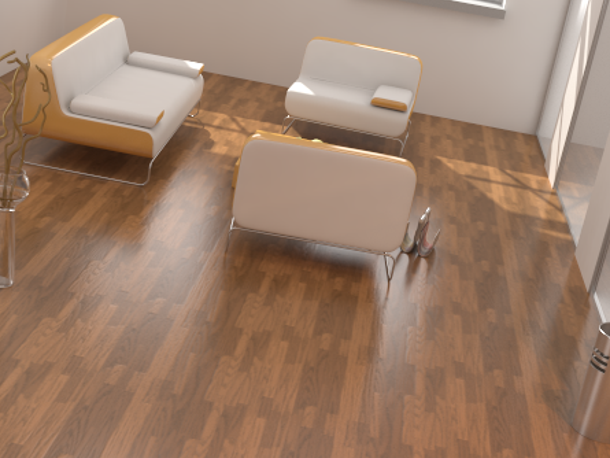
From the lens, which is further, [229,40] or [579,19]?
[229,40]

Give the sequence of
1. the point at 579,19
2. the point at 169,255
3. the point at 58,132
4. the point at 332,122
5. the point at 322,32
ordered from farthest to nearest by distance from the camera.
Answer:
1. the point at 322,32
2. the point at 579,19
3. the point at 332,122
4. the point at 58,132
5. the point at 169,255

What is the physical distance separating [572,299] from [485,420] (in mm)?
1873

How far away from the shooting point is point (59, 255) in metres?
5.99

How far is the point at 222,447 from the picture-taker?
4452 millimetres

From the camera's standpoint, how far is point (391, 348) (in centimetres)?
565

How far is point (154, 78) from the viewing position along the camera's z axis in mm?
8535

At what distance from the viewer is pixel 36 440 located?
4.24 metres

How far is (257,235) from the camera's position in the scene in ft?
22.5

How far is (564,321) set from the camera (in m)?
6.43

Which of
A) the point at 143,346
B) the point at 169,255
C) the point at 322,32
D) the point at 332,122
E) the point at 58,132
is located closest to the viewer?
the point at 143,346

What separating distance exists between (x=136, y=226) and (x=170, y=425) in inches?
88.6

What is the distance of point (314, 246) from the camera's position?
6.86 metres

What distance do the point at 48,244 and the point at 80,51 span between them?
6.75 ft

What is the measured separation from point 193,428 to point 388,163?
221 cm

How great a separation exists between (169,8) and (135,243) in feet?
16.0

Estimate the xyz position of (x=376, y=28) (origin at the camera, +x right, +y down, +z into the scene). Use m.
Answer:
(0.61, -1.73, 10.68)

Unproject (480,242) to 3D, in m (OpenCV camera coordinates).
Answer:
(1.07, 0.08, 7.51)

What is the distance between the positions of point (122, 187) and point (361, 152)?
167 cm

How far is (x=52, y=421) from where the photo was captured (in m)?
4.39

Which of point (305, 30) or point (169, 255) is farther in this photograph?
point (305, 30)

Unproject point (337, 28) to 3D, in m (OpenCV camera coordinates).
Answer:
(0.28, -1.74, 10.71)

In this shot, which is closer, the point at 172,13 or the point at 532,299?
the point at 532,299
